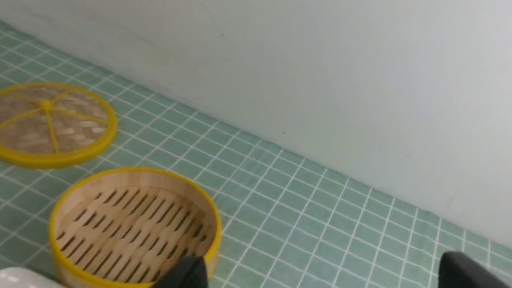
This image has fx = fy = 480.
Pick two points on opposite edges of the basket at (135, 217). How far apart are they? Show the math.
True span ≈ 21.9 cm
Edges: (55, 261), (213, 202)
Apparent span = √((213 − 55)² + (261 − 202)²) = 169 px
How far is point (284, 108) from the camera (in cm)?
90.2
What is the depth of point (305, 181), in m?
0.91
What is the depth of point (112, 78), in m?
1.00
